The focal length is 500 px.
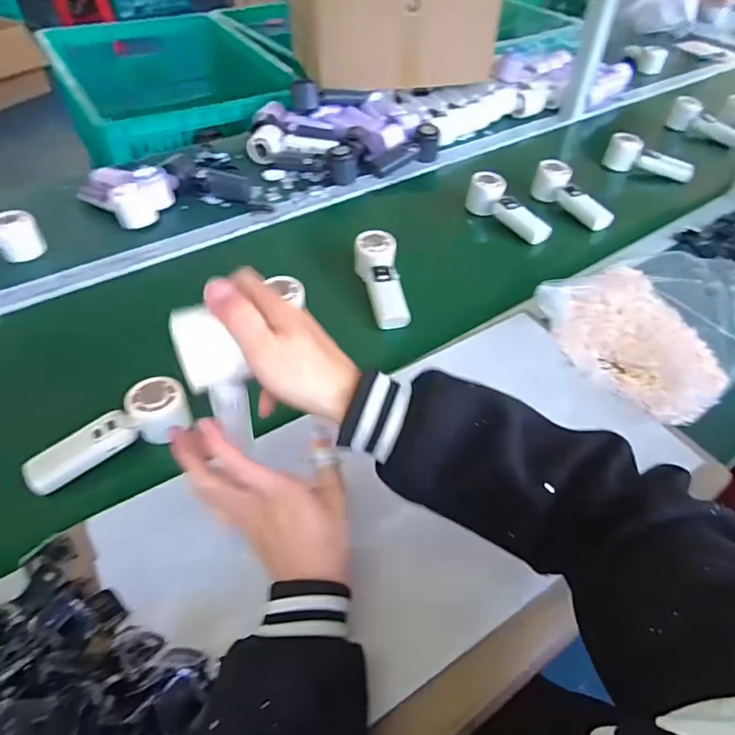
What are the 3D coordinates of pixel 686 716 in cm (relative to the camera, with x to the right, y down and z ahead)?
(12.9, 14.0, 18.6)

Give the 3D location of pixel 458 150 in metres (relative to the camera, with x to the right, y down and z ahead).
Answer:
(0.197, -0.457, 1.078)

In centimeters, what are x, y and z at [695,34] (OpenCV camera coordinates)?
(104.8, -105.4, 160.6)

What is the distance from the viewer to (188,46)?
1.478m

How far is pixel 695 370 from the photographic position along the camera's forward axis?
61.8cm

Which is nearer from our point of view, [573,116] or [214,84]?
[573,116]

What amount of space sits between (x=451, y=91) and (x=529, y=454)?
1.095 metres

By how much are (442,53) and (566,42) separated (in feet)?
2.245

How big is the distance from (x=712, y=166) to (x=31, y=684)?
1465mm

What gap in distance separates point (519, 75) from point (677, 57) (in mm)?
845

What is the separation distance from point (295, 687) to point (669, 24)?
6.925 feet

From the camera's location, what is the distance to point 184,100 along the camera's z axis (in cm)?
155.5

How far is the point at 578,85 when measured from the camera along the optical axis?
1143 mm

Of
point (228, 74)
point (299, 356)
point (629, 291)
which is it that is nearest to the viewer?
point (299, 356)

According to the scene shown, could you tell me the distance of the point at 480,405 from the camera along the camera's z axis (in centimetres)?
34.8

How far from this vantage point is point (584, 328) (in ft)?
2.224

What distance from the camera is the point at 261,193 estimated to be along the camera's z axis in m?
0.938

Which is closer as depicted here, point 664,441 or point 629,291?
point 664,441

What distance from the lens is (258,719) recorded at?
319mm

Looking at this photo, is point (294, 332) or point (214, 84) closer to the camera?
point (294, 332)

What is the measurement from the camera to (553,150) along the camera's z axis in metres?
1.213

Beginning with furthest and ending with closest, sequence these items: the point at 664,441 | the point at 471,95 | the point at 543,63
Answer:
1. the point at 543,63
2. the point at 471,95
3. the point at 664,441

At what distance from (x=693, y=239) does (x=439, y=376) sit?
737 millimetres
